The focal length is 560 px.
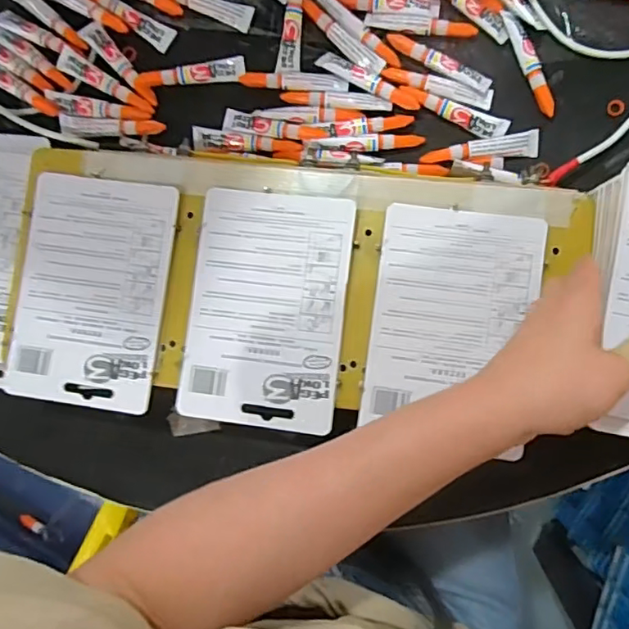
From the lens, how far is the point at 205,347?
0.410m

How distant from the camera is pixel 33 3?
0.479 m

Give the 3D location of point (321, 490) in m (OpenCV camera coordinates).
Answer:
(0.004, 0.082, 0.265)

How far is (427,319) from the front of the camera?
1.273ft

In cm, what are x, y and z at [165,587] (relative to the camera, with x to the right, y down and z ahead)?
(-6.7, 12.3, 26.4)

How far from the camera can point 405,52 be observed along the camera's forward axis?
426mm

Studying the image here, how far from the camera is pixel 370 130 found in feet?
1.399

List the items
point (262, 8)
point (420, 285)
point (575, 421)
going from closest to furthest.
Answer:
1. point (575, 421)
2. point (420, 285)
3. point (262, 8)

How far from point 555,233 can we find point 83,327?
0.345 meters

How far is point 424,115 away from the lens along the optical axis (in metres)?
0.425

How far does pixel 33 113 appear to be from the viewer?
0.475 metres

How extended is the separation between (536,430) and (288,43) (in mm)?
347

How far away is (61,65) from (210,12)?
130 mm

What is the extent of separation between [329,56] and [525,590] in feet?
3.598

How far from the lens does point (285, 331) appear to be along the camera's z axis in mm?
402

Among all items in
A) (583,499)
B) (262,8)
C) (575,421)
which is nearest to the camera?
(575,421)

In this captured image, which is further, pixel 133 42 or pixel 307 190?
pixel 133 42

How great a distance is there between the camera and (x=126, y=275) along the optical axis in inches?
16.60

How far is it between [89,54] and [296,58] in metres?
0.170

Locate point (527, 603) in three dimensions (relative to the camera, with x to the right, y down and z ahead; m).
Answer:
(0.423, 0.572, 1.115)

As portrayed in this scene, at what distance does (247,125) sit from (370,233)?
13.9 cm

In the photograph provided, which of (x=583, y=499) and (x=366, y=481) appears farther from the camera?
(x=583, y=499)
